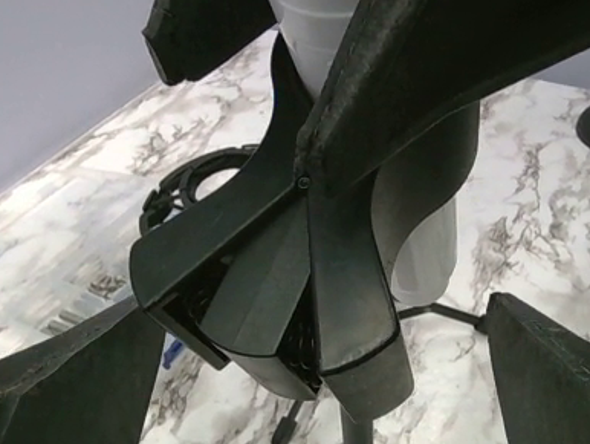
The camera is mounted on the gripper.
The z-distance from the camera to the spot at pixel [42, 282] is 55.8 cm.
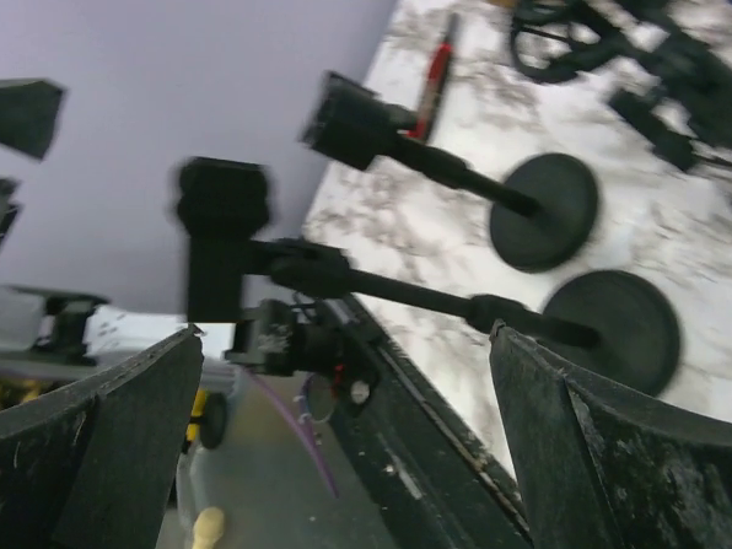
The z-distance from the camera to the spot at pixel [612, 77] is 40.6 cm.
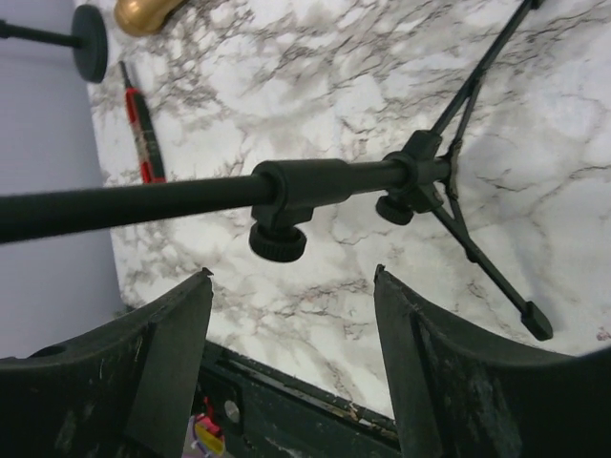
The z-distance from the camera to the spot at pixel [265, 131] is 35.0 cm.
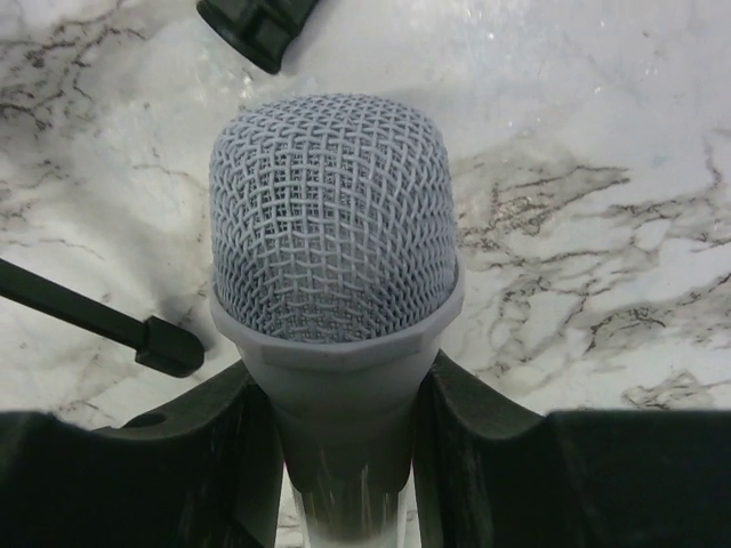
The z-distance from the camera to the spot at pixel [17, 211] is 13.7 cm.
